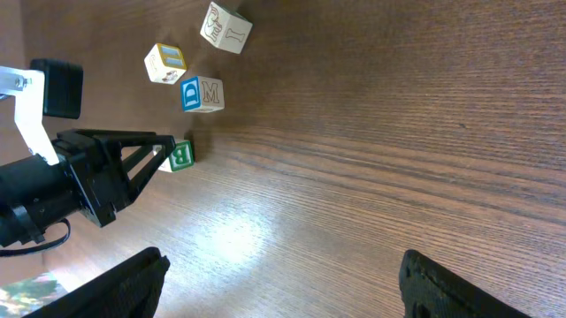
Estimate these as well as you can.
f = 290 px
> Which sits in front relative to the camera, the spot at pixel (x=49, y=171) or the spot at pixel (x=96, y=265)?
spot at pixel (x=49, y=171)
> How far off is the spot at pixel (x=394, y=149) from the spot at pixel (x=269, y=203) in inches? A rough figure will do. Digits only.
5
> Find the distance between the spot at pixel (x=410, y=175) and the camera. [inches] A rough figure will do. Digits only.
8
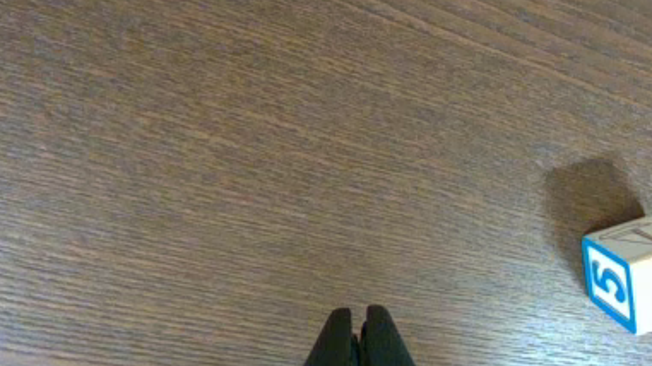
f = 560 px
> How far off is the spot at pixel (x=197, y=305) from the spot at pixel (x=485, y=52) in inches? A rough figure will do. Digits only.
5
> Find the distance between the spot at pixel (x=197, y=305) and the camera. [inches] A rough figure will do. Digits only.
8
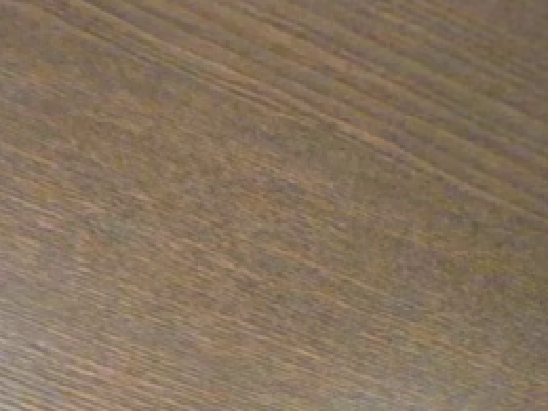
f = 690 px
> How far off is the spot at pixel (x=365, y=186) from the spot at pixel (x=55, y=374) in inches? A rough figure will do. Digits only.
5
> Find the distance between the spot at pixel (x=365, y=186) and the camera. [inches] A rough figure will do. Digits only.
10
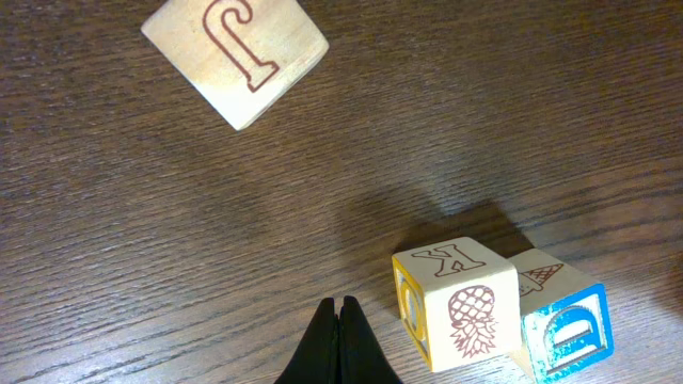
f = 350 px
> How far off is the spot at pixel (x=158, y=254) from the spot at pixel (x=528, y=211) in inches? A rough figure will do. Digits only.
5
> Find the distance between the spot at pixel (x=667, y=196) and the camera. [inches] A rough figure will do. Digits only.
6
